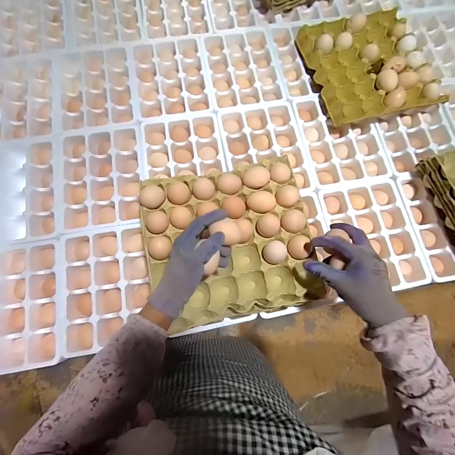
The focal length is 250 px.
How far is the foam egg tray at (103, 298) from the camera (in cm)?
53.0
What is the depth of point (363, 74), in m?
0.597
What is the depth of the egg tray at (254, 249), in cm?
46.5
